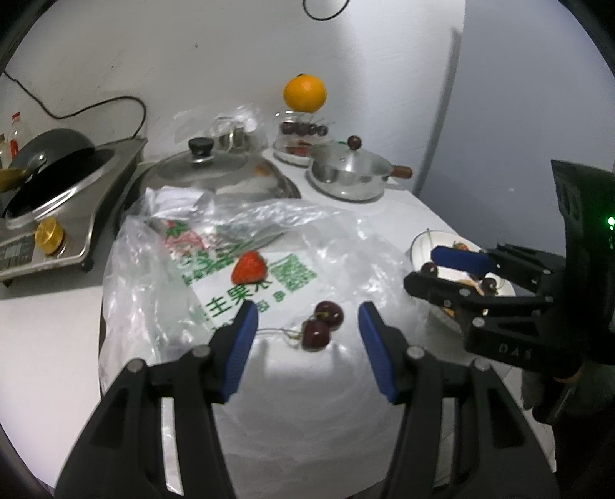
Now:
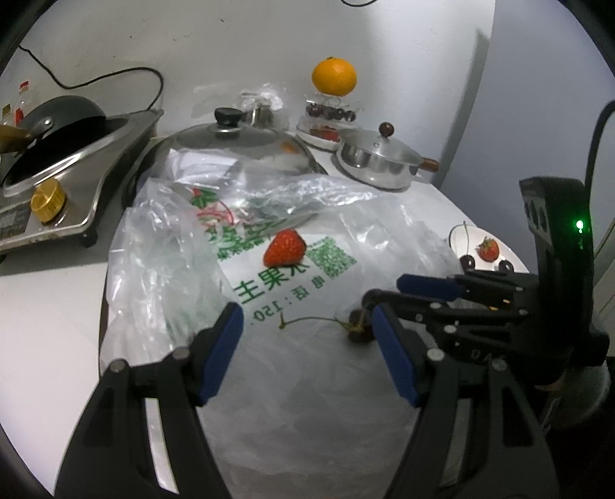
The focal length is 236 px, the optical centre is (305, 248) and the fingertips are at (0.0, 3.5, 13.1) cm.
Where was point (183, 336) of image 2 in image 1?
[161, 344]
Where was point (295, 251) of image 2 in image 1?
[256, 270]
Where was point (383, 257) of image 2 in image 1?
[341, 270]
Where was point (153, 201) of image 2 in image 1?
[133, 237]
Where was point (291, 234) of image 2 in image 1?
[252, 256]
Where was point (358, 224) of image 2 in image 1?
[319, 241]
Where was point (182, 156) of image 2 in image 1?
[156, 194]
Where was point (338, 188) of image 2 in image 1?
[293, 210]
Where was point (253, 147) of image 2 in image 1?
[226, 173]
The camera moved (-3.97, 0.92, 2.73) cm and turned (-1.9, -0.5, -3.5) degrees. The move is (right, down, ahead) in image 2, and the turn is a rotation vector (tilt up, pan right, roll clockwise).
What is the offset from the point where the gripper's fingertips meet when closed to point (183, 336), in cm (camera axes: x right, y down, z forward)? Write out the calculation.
Same point in image 1: (161, 344)
Lens distortion: too large to triangulate
Depth by eye: about 12.4 cm
Right of the camera: about -7.6 cm
Down from the camera: about 5.4 cm
Offset = (right, down, depth) - fingertips = (-7.6, 5.4, 12.4) - (0.0, 3.5, 13.1) = (-7.6, 1.9, -0.7) cm
Between the fingers? no
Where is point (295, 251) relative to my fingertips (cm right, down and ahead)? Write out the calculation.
Same point in image 1: (256, 270)
Lens distortion: small
Corrected for the turn = (256, 270) rotated by (1.9, 0.5, 3.5) degrees = (257, 259)
Disparity in x = 257 - 295 = -38 px
Pixels from centre = 257 - 305 = -48 px
Depth = (focal length * move right - pixels from centre * move ahead) / disparity = (236 * (-3.97) - (-48) * 2.73) / (-38) = (-936.92 - (-131.04)) / (-38) = -805.88 / (-38) = 21.2 cm
Right of the camera = (x - centre x) * depth / focal length = (295 - 305) * 21.2 / 236 = -0.9 cm
Down from the camera = (y - centre y) * depth / focal length = (251 - 248) * 21.2 / 236 = 0.3 cm
Offset = (right, down, depth) - fingertips = (-0.9, 0.3, 21.2) - (0.0, 3.5, 13.1) = (-0.9, -3.2, 8.1) cm
Between the fingers? no
